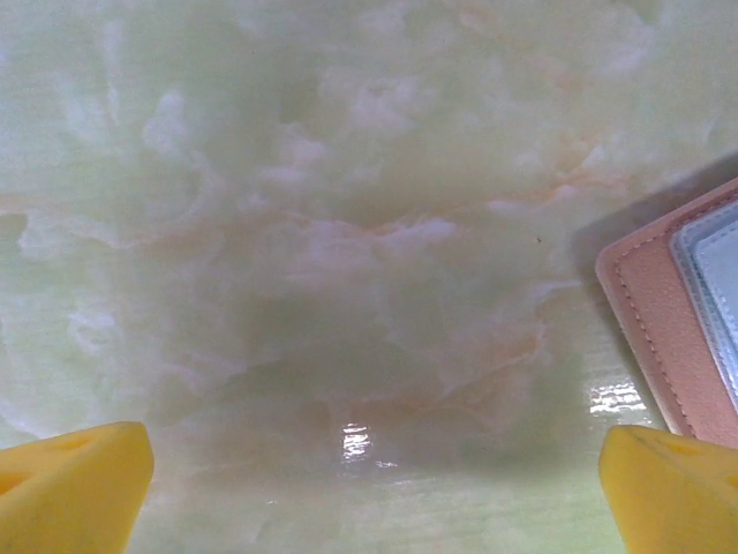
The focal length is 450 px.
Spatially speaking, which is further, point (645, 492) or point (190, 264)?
point (190, 264)

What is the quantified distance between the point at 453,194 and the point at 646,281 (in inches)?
2.01

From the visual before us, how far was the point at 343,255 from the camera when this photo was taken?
109mm

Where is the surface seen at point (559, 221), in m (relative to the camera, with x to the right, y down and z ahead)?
(0.045, -0.013, 0.107)

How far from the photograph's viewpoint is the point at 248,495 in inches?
4.60

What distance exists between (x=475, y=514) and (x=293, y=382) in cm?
5.8

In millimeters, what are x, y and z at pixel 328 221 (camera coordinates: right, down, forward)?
(-10, -13, 108)

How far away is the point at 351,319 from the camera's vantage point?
0.363 ft

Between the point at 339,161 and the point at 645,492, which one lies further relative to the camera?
the point at 339,161

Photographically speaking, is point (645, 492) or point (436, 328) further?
point (436, 328)

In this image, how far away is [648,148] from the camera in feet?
0.343

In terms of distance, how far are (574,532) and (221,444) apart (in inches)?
3.71

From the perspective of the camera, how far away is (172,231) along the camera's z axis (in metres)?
0.109

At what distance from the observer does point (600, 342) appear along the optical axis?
0.110 metres

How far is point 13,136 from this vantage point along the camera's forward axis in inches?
4.20

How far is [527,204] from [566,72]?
0.031 m

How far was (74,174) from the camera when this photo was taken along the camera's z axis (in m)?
0.107

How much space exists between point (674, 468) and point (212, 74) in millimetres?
119

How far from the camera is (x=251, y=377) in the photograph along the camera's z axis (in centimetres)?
11.3

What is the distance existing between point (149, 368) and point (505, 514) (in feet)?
0.323

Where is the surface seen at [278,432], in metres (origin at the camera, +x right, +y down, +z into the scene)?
(-0.023, 0.039, 0.115)
